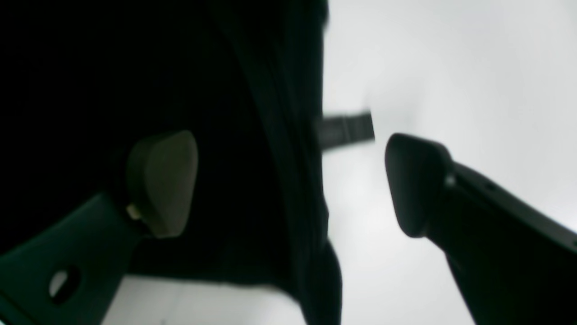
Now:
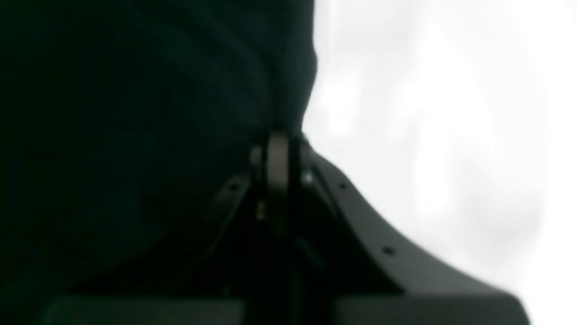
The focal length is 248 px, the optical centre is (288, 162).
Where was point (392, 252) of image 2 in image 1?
on the gripper
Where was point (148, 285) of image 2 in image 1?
on the gripper
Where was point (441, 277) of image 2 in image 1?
on the gripper
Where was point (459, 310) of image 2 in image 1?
on the gripper
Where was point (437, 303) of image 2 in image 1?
on the gripper
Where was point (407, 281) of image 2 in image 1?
on the gripper
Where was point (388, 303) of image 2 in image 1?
on the gripper
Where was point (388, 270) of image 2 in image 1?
on the gripper
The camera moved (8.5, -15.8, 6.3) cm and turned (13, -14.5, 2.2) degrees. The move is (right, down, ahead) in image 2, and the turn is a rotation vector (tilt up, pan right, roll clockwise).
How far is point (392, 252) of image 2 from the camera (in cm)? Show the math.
In image 1: it moves with the camera, so can't triangulate
Estimated depth ≈ 5.7 cm
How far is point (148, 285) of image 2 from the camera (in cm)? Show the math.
In image 1: it moves with the camera, so can't triangulate
Estimated depth ≈ 4.8 cm
